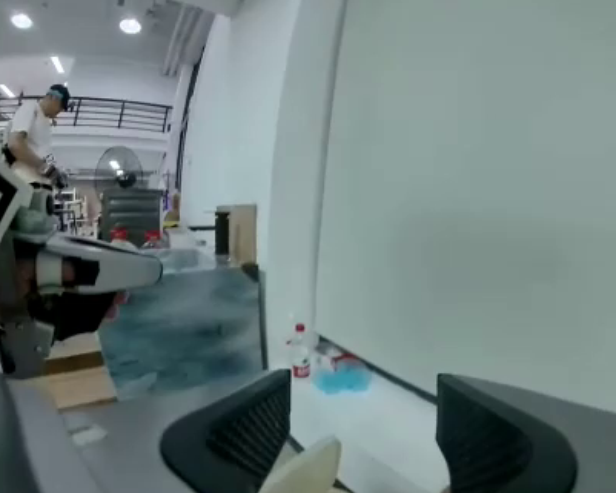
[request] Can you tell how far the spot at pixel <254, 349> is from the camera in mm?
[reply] 813 mm.
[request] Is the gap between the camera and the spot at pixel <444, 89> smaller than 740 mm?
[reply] Yes.
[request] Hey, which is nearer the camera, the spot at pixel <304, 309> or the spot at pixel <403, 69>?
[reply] The spot at pixel <403, 69>.
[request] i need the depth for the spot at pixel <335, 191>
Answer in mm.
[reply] 819 mm.
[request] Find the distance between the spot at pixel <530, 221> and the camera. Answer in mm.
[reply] 340 mm.
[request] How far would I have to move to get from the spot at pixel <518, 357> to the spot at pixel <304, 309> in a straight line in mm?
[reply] 738 mm.
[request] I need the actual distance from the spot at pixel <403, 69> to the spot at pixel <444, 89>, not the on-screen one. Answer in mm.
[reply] 172 mm.
